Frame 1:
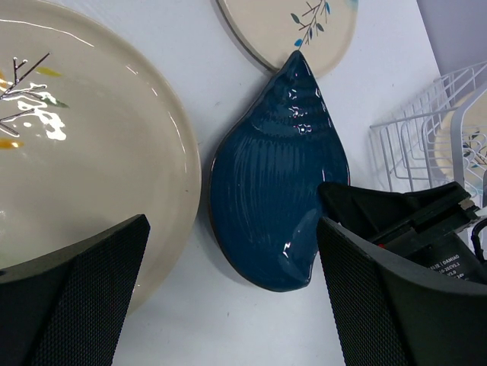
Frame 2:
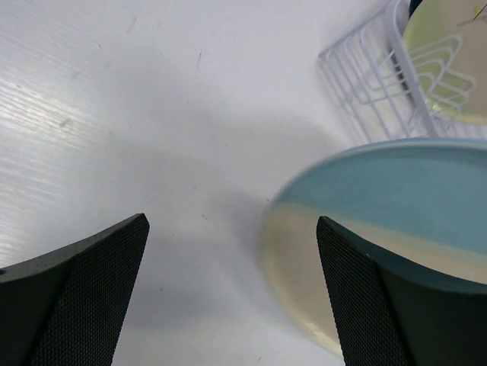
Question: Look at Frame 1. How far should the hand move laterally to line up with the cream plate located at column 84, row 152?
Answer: 0.096 meters left

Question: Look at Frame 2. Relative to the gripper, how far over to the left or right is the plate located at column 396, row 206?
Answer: 0.088 meters right

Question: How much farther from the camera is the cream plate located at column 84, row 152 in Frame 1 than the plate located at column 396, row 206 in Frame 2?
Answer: 0.031 meters

